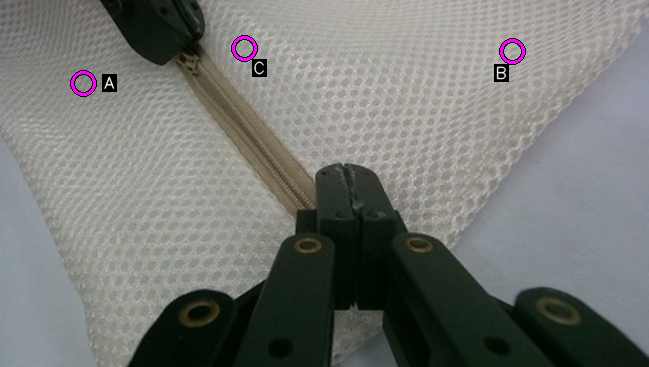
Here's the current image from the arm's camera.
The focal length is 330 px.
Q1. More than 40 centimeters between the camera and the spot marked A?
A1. No.

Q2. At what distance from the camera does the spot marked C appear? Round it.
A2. Approx. 14 centimeters.

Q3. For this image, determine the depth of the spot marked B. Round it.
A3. Approx. 13 centimeters.

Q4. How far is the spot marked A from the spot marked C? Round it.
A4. Approx. 9 centimeters.

